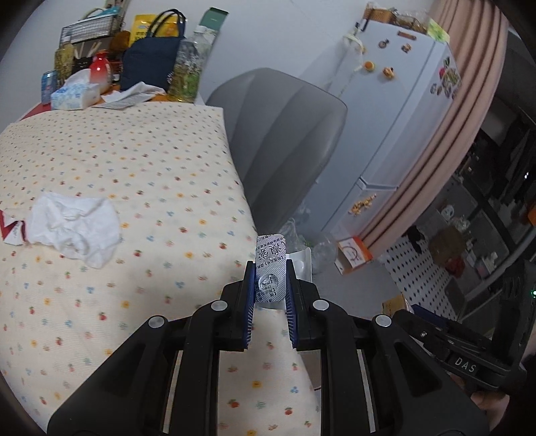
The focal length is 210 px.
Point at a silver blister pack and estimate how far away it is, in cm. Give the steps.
Pixel: (270, 253)
Edge pixels: (255, 268), (285, 268)
Size in pixels = 285 - 255 = 30 px
Real size ≈ 1.7 cm
Distance from the camera = focal length × real size / size in pixels = 210 × 1.7 / 30 = 11.9 cm
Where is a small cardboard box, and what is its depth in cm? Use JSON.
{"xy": [352, 253], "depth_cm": 126.4}
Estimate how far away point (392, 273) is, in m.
1.44
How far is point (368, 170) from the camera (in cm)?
89.2
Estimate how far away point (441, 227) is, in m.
2.05
